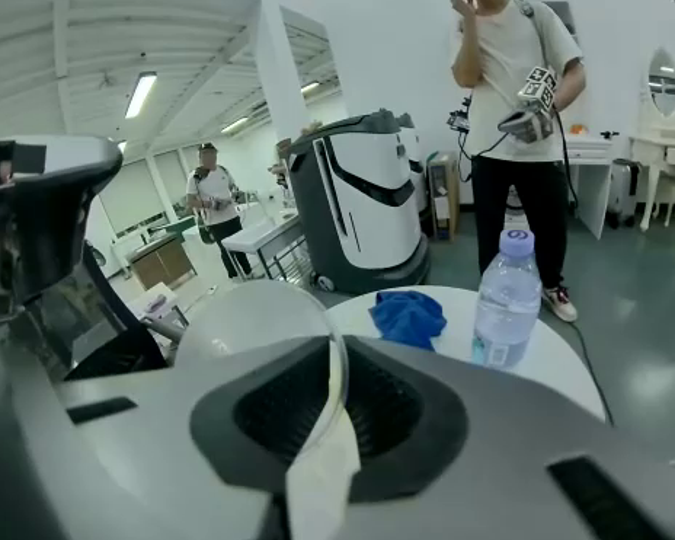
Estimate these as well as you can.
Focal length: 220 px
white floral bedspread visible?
No.
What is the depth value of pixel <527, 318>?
Approximately 17.7 cm.
